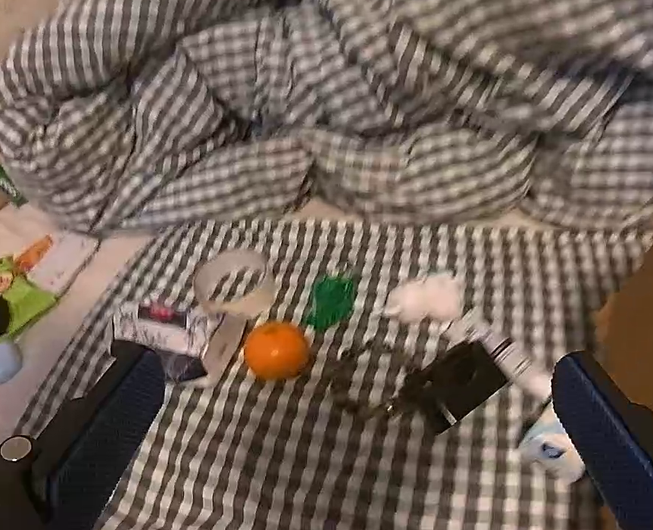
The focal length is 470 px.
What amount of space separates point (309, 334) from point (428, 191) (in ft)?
0.64

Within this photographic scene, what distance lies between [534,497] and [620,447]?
0.842 feet

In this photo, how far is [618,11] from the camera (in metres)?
0.29

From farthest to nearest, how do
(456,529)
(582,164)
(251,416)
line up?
(582,164)
(251,416)
(456,529)

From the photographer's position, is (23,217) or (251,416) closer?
(251,416)

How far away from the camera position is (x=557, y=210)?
0.46 metres

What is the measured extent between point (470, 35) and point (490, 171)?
0.15 meters

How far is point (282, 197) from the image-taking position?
538 mm

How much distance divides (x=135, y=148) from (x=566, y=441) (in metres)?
0.55

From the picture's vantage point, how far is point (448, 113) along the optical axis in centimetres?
45.7

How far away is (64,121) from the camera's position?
43.7cm

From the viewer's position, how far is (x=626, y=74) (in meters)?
0.35

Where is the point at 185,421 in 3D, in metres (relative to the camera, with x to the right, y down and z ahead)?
(-0.122, 0.136, 0.375)

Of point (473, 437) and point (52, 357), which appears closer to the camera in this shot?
point (473, 437)

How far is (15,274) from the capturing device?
50.4 cm

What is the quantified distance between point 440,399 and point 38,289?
47.3 cm

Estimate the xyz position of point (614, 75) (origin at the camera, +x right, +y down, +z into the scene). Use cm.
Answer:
(27.6, -17.7, 36.1)

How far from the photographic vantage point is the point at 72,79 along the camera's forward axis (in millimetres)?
422

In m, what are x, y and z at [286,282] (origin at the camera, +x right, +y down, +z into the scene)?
(-0.041, 0.018, 0.489)

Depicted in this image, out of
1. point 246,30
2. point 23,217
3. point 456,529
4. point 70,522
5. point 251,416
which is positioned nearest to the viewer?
point 70,522

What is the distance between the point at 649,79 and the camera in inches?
13.45

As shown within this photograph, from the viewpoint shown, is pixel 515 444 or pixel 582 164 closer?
pixel 515 444

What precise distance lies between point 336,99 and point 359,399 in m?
0.31
